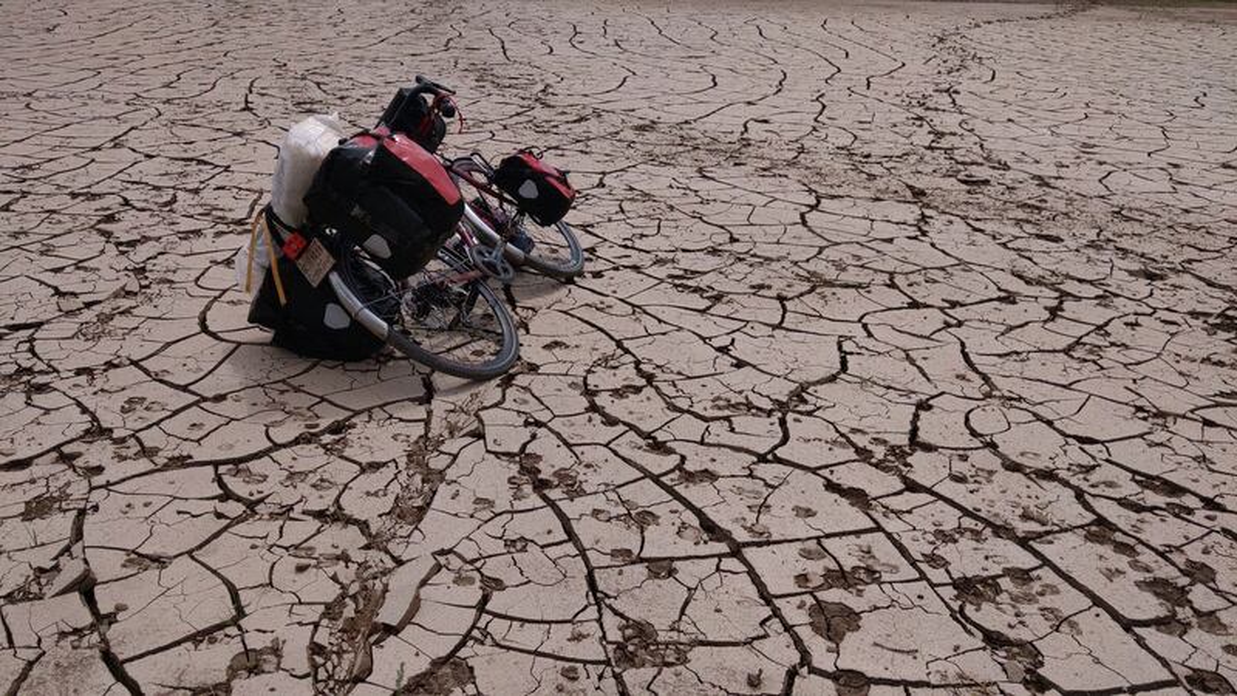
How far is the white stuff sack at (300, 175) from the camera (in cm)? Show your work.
Opposite edges: (336, 114), (283, 223)
Physical size ≈ 31.7 cm
Apparent size = sqrt((336 - 283)^2 + (223 - 114)^2) = 121 px
Focal length ≈ 1120 px
Distance from the camera = focal length * physical size / apparent size = 1120 * 31.7 / 121 = 293.4 cm
